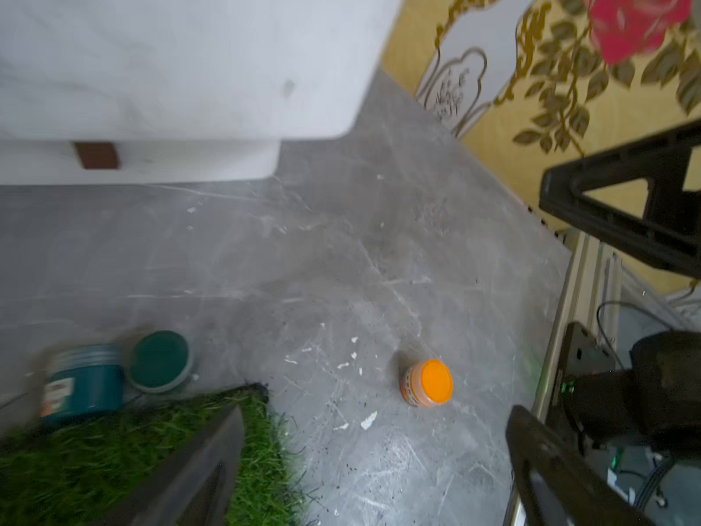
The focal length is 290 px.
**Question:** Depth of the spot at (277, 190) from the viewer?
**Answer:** 30.6 centimeters

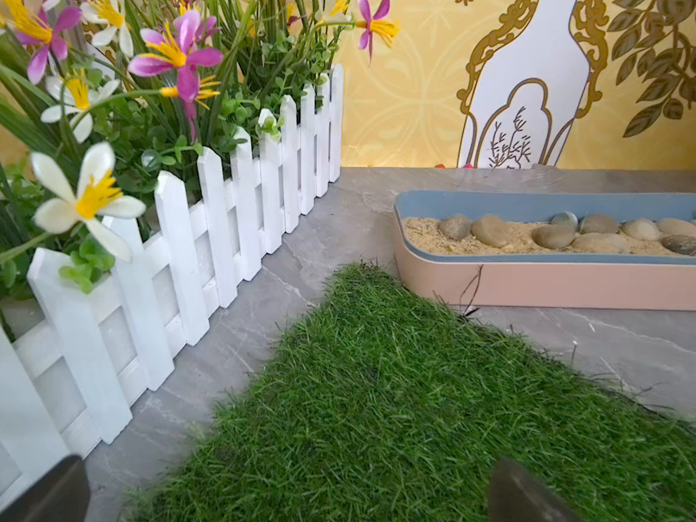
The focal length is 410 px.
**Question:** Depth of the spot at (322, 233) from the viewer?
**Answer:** 38.4 centimeters

